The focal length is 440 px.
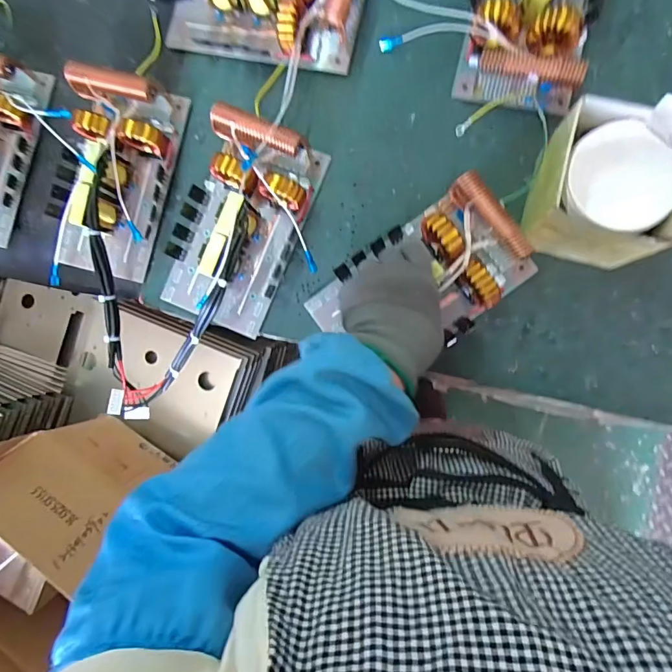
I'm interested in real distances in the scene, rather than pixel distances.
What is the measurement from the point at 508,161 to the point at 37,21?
64.9 cm

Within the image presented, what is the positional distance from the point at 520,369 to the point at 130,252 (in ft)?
1.54

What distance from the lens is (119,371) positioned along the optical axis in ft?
1.72

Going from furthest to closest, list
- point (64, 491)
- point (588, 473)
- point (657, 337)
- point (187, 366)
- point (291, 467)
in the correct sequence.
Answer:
point (588, 473), point (187, 366), point (64, 491), point (657, 337), point (291, 467)

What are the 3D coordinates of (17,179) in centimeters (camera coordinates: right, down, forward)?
(-39.9, -19.5, 55.1)

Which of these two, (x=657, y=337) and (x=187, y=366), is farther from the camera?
(x=187, y=366)

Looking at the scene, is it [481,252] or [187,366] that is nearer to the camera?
[481,252]

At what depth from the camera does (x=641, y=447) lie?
117.2cm

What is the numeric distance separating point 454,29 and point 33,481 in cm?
79.6

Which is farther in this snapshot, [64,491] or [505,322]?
[64,491]

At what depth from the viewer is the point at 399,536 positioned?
21.1 cm

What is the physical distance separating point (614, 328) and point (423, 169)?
0.27 m

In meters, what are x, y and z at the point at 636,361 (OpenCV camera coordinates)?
(0.316, 0.027, 0.465)

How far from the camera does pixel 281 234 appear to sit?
1.684 ft

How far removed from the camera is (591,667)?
0.16 m

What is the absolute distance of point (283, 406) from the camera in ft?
1.00

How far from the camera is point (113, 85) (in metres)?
0.51

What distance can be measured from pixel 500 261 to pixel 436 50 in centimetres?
26.0

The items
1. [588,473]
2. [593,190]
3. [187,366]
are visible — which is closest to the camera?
[593,190]

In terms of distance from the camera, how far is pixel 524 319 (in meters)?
0.48

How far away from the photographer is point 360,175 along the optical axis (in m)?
0.51

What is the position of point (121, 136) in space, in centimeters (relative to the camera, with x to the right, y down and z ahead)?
(-24.2, -22.6, 49.8)

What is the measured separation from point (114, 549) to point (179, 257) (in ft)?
1.10
